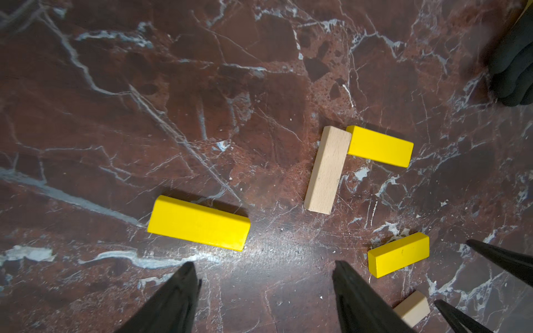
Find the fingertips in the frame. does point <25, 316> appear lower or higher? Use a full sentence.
Point <25, 316> is lower in the frame.
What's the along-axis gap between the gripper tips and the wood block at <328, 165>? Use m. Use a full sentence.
Counting only the direction the gripper points, the wood block at <328, 165> is ahead of the jaw tips by 0.121 m.
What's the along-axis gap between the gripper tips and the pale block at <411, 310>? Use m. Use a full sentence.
Counting only the direction the gripper points, the pale block at <411, 310> is ahead of the jaw tips by 0.088 m.
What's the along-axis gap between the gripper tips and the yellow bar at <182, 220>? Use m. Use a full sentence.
Counting only the direction the gripper points, the yellow bar at <182, 220> is ahead of the jaw tips by 0.070 m.
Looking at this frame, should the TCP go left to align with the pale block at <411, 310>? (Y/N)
N
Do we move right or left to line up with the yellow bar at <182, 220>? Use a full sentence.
Relative to the end effector, the yellow bar at <182, 220> falls on the left.
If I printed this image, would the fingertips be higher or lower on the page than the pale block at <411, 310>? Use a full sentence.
In the image, the fingertips appear higher than the pale block at <411, 310>.
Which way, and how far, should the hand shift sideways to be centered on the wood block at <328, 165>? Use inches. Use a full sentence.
Compared with the fingertips, the wood block at <328, 165> sits off to the side by 2.7 in right.
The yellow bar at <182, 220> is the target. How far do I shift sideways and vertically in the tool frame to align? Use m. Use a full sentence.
Aligning the claw with the yellow bar at <182, 220> in the end effector's frame takes 0.077 m left and 0.032 m down.
